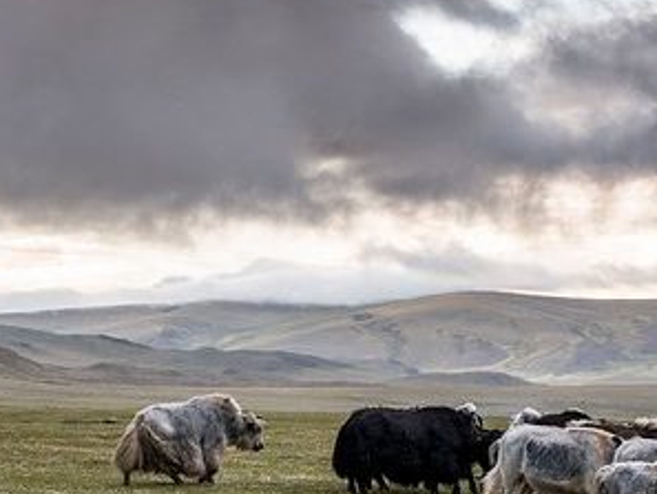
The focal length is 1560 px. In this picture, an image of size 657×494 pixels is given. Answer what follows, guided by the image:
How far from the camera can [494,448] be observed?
4095cm

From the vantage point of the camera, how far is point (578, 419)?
144ft

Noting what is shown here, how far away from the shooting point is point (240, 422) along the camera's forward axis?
45943 mm

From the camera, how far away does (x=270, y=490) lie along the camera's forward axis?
139 feet

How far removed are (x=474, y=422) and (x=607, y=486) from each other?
13.5 m

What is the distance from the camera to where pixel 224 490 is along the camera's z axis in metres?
41.5

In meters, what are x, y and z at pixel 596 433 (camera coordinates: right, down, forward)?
(5.73, 4.00, 34.00)

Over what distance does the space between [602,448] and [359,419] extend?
33.9 ft

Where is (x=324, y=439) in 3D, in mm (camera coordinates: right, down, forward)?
(-225, 9126, 74072)

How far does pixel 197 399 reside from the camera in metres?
45.5

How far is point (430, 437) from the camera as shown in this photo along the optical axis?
4262cm

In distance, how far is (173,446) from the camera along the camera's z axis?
43222 mm

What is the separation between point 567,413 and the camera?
151ft

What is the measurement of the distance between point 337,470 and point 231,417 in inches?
163

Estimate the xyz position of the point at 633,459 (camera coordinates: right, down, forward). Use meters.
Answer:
(6.47, 4.52, 33.74)
